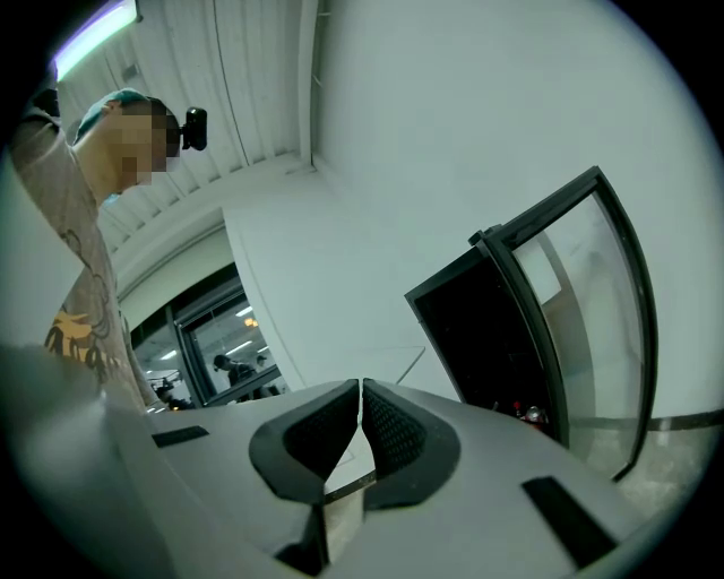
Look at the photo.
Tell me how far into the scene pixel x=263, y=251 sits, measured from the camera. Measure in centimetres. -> 117.0 centimetres
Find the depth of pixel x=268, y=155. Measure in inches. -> 51.3 inches
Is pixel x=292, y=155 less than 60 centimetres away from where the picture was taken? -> No
